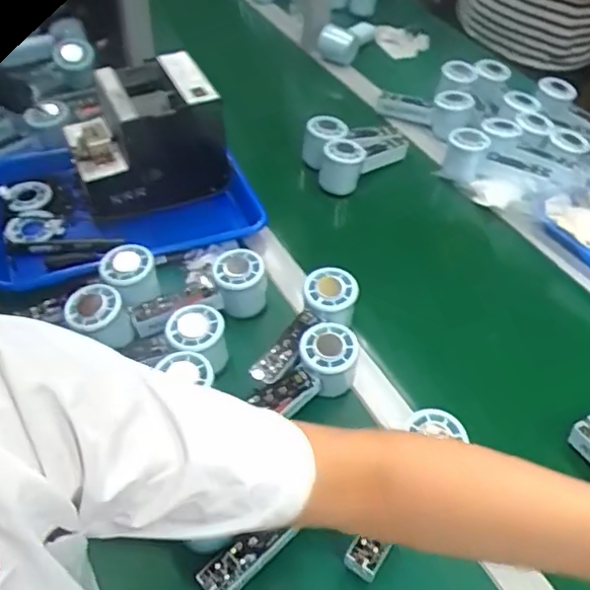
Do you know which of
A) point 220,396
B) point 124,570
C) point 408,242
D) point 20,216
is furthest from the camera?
point 408,242

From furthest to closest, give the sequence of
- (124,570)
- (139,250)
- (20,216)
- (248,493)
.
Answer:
(20,216), (139,250), (124,570), (248,493)

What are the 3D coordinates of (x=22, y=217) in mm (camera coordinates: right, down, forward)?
(-346, -99, 754)

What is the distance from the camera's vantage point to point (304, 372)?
57.1 cm

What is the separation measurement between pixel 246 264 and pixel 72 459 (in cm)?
40.9

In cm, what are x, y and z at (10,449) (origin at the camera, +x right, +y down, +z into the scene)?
(-11.1, 6.0, 23.0)

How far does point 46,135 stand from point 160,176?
0.176 metres

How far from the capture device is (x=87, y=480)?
255mm

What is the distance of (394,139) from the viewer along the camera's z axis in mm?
903

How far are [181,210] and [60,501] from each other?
1.820ft

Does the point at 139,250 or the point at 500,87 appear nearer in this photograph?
the point at 139,250

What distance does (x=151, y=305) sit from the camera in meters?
0.625

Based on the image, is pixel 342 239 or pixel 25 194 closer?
pixel 25 194

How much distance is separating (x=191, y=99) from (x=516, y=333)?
59.1cm

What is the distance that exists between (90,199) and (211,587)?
0.521m

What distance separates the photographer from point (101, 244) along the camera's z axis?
2.310 feet

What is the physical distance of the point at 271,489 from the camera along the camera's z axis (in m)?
0.311

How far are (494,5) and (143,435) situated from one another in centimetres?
116.1

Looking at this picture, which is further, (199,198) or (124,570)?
(199,198)

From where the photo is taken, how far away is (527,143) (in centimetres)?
88.8

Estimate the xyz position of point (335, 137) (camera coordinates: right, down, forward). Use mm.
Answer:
(58, -228, 857)

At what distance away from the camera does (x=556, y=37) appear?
3.875 feet

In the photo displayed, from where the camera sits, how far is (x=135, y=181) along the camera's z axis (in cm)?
73.2
